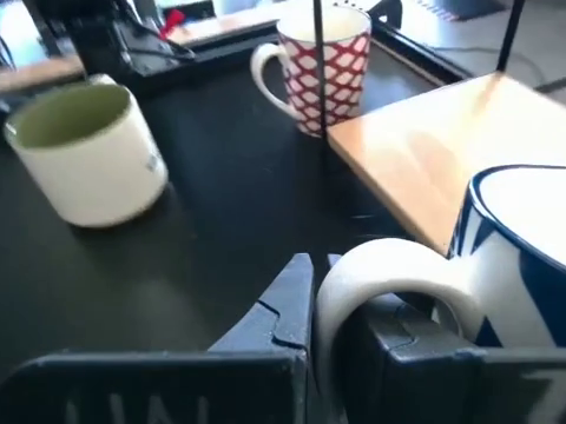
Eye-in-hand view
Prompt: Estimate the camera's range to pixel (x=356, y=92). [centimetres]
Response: 38 cm

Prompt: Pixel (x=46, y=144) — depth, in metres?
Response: 0.33 m

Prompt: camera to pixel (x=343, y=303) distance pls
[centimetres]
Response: 7 cm

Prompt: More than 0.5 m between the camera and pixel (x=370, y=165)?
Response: no

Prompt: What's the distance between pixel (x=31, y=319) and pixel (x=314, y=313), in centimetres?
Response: 29 cm

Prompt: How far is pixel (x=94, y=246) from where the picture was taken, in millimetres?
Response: 329 mm

